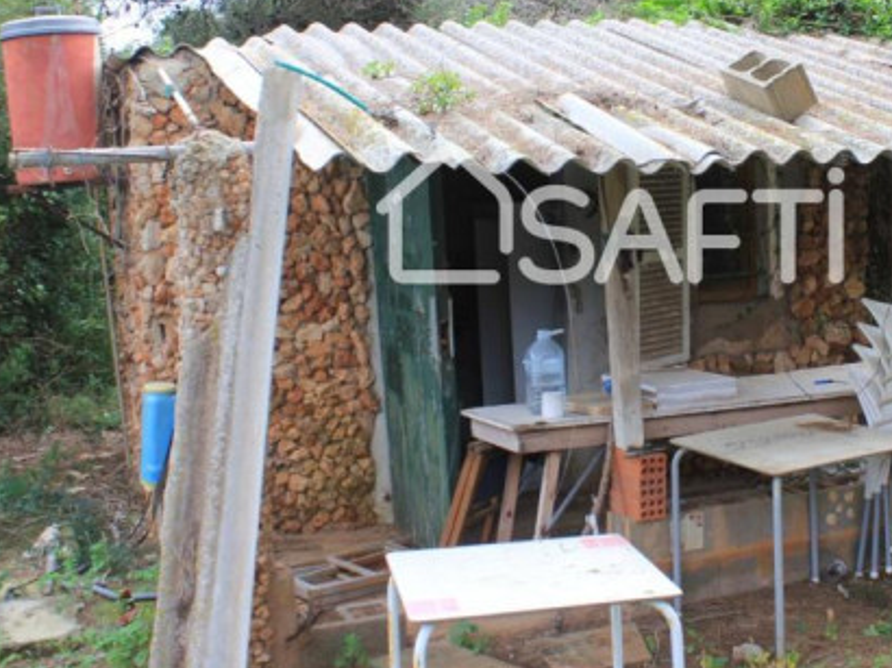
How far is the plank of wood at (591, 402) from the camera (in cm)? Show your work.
Opposite edges: (567, 402), (611, 405)
Physical size ≈ 22.1 cm
Apparent size = √((611 − 567)² + (405 − 402)²) = 44 px
Focal length ≈ 1220 px
Distance = focal length × physical size ÷ apparent size = 1220 × 22.1 ÷ 44 = 612.8 cm
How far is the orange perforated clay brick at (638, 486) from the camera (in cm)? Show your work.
Opposite edges: (638, 450), (638, 523)
Physical size ≈ 34.5 cm
Apparent size = 523 − 450 = 73 px
Distance = focal length × physical size ÷ apparent size = 1220 × 34.5 ÷ 73 = 576.6 cm
